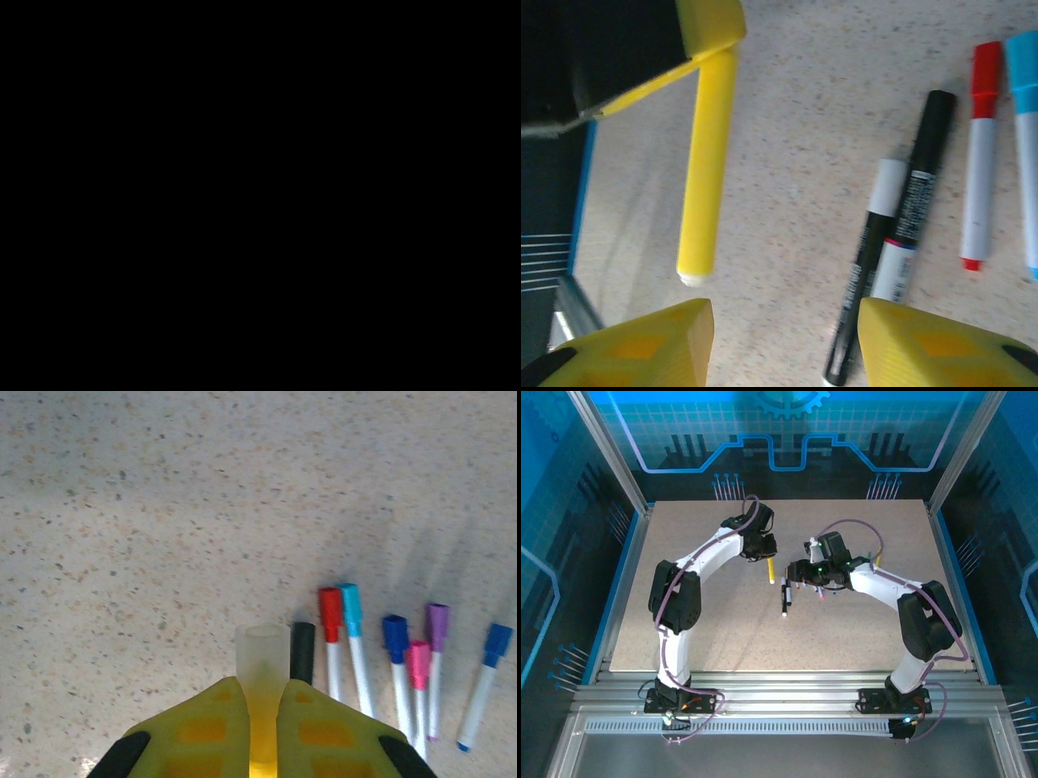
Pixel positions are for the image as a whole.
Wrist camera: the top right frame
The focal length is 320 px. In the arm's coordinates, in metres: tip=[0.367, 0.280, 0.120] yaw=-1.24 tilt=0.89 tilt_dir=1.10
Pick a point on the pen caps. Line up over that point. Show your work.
Pen caps: pixel (986, 68)
Going straight down, the gripper lands at: (907, 280)
Offset right in the picture ≈ 0.046 m
Offset up in the picture ≈ 0.100 m
Picture right, in the arm's axes = (cos(yaw), sin(yaw)) = (cos(-1.24), sin(-1.24)) = (0.325, -0.946)
Picture up, in the arm's axes = (-sin(yaw), cos(yaw)) = (0.946, 0.325)
Move = offset right × picture right + offset up × picture up = 0.046 × (0.325, -0.946) + 0.100 × (0.946, 0.325) = (0.110, -0.011) m
Goal = tip + move = (0.367, 0.280) + (0.110, -0.011) = (0.477, 0.269) m
Distance to move = √(0.110² + (-0.011)²) = 0.111 m
Lined up before moving (within 0.02 m)? 0.111 ≥ 0.02, so no
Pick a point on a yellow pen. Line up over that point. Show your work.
Yellow pen: pixel (708, 162)
Going straight down, the gripper lands at: (907, 280)
Offset right in the picture ≈ -0.044 m
Offset up in the picture ≈ 0.054 m
Picture right, in the arm's axes = (cos(yaw), sin(yaw)) = (cos(-1.24), sin(-1.24)) = (0.325, -0.946)
Picture up, in the arm's axes = (-sin(yaw), cos(yaw)) = (0.946, 0.325)
Move = offset right × picture right + offset up × picture up = -0.044 × (0.325, -0.946) + 0.054 × (0.946, 0.325) = (0.037, 0.059) m
Goal = tip + move = (0.367, 0.280) + (0.037, 0.059) = (0.404, 0.339) m
Distance to move = √(0.037² + 0.059²) = 0.070 m
Lined up before moving (within 0.02 m)? 0.070 ≥ 0.02, so no
